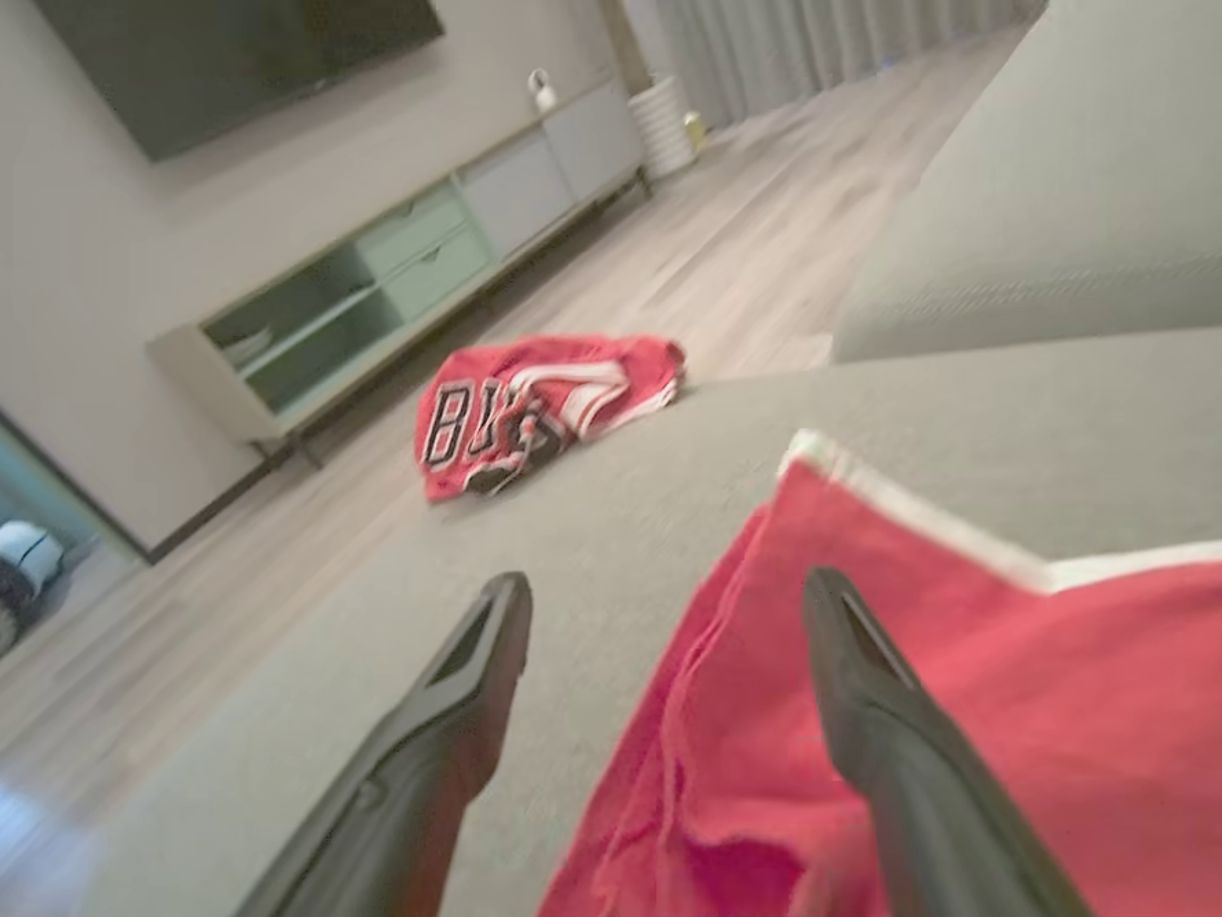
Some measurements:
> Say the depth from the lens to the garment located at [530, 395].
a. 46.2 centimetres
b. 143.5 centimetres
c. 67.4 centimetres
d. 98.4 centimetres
a
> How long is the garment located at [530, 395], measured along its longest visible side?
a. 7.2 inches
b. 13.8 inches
a
